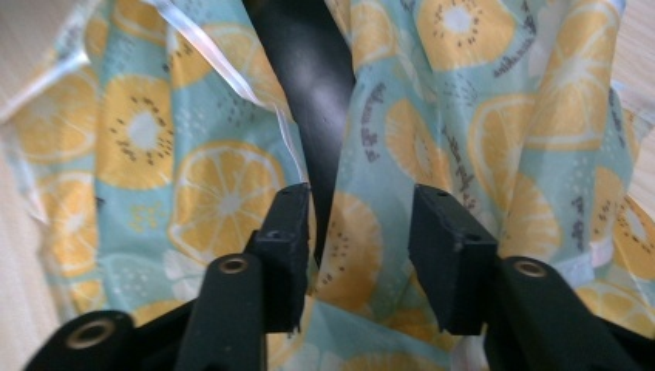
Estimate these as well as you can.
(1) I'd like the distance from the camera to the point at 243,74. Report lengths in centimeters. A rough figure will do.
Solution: Maybe 18 cm.
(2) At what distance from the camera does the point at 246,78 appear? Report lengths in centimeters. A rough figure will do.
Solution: The point at 246,78 sits about 18 cm away.
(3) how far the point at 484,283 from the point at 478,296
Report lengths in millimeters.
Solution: Around 3 mm.
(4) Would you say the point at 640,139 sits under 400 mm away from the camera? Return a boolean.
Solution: true
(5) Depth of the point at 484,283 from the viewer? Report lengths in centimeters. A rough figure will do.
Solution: I'd say 7 cm.
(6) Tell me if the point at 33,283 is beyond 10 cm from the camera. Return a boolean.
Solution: true
